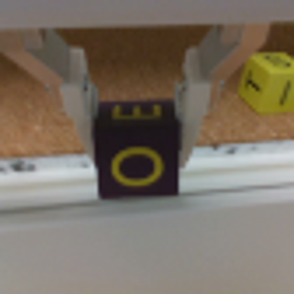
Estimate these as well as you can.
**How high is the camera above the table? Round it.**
15 cm

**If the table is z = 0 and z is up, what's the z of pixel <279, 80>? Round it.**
4 cm

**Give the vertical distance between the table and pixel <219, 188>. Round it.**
0 cm

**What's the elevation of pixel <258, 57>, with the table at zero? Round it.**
4 cm

